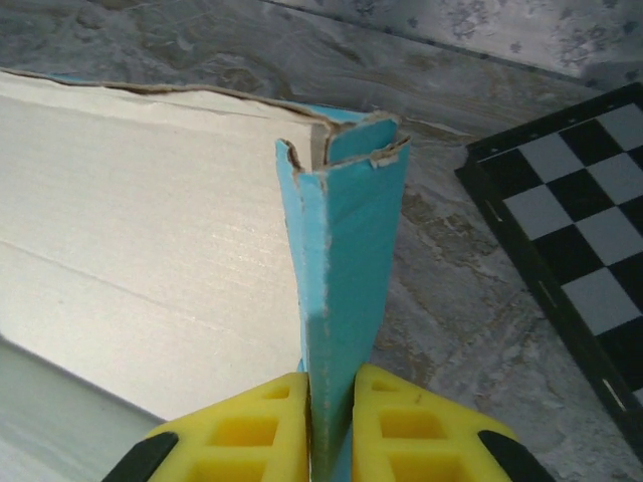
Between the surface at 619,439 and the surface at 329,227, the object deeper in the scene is the surface at 619,439.
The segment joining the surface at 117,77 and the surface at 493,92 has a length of 425mm.
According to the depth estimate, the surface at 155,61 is 460mm from the camera.
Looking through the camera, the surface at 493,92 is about 416mm away.
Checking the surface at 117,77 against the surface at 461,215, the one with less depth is the surface at 461,215.
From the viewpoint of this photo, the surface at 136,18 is 493mm away.
